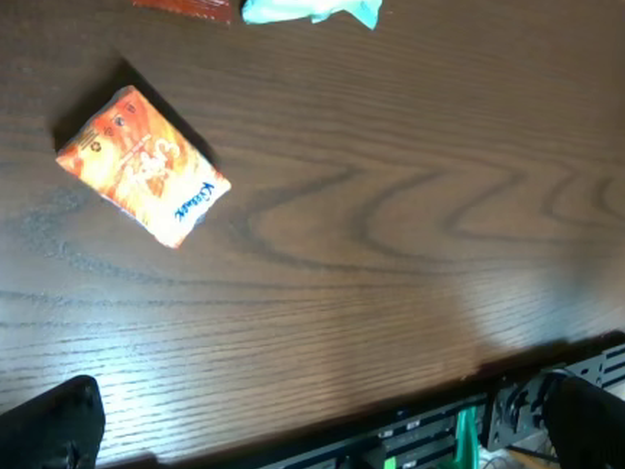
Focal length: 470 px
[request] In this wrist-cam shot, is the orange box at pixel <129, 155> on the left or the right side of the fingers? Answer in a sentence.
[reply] To grasp the orange box at pixel <129, 155>, the jaws have to slide left.
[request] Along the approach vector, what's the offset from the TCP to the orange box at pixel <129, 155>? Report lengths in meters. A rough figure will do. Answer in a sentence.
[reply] To be level with the orange box at pixel <129, 155>, the gripper must still advance 0.16 meters.
